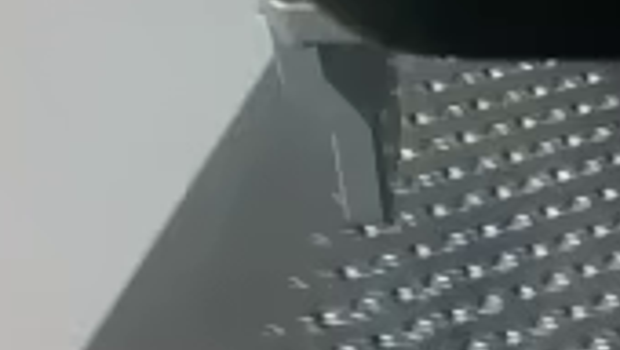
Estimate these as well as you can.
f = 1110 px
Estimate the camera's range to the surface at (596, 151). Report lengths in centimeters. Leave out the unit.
43.6
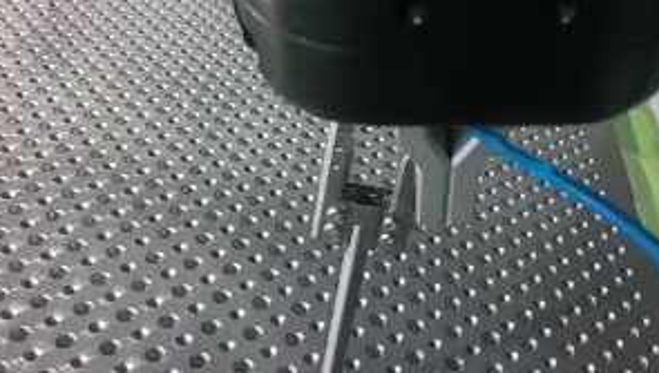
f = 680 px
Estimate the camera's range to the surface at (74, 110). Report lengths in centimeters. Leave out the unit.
46.9
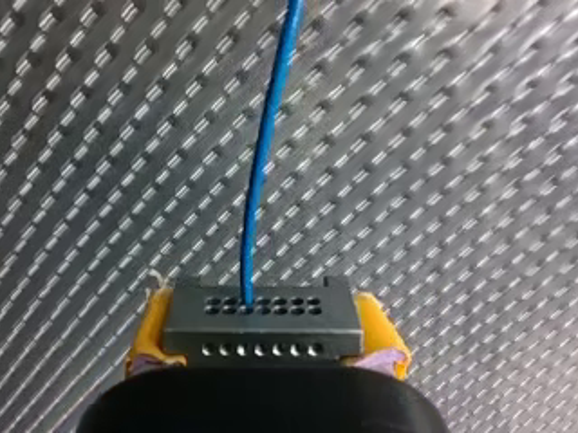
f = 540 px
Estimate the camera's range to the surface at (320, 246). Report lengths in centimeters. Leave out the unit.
33.3
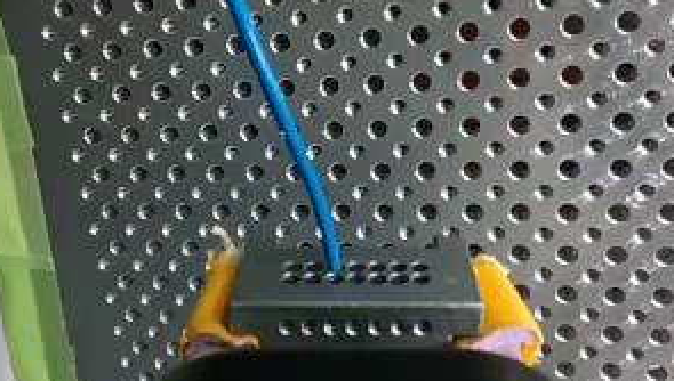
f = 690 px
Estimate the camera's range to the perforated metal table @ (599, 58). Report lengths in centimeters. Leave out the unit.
27.1
